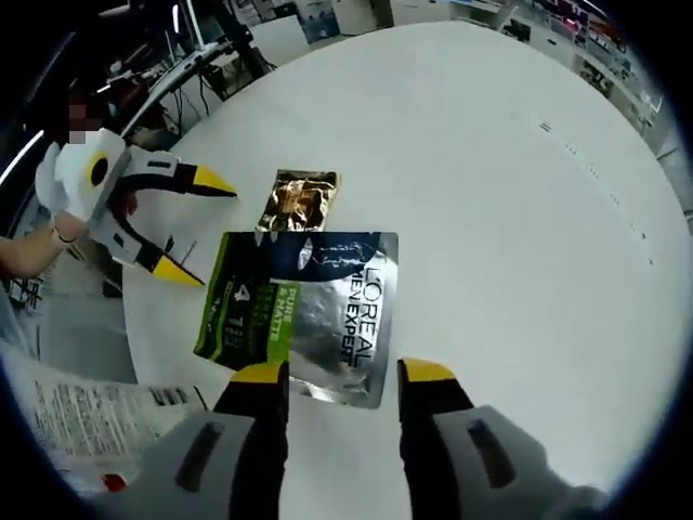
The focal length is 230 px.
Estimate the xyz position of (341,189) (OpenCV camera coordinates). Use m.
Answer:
(-0.002, -0.059, 0.183)

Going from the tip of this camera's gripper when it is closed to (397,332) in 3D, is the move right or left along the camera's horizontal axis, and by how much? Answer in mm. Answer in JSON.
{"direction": "right", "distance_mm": 22}

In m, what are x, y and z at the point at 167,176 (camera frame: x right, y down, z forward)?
(-0.168, -0.080, 0.158)

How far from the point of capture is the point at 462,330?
0.126m

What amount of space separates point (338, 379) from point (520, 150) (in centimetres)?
26.1

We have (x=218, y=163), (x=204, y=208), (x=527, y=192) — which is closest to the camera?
(x=527, y=192)

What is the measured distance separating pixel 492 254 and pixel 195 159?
0.395 meters

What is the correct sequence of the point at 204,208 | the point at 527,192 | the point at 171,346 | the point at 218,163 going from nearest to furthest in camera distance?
the point at 527,192, the point at 171,346, the point at 204,208, the point at 218,163

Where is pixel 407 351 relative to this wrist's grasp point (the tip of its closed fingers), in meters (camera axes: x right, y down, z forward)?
(0.028, 0.001, 0.002)

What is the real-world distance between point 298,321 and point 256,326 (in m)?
0.035

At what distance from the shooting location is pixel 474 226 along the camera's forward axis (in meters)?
0.146

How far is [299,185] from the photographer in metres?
0.196

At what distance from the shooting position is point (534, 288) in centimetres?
12.0

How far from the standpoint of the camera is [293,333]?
149 millimetres

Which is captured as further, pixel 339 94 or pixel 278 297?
pixel 339 94

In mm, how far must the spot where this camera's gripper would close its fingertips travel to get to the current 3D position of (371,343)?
11

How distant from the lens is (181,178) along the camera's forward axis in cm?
16.7

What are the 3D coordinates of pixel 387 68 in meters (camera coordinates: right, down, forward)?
(0.065, -0.291, 0.252)

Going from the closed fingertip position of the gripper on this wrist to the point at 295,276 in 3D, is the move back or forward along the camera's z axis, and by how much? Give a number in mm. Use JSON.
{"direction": "forward", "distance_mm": 36}

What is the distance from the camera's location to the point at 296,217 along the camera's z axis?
184 mm

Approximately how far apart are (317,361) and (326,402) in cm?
2.9

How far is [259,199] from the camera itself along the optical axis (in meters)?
0.203

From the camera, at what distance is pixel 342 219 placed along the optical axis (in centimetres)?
17.3

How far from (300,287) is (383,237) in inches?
2.71

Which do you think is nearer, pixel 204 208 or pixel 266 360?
pixel 266 360

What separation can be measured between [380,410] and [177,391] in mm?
196

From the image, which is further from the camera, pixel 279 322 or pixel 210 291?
pixel 210 291
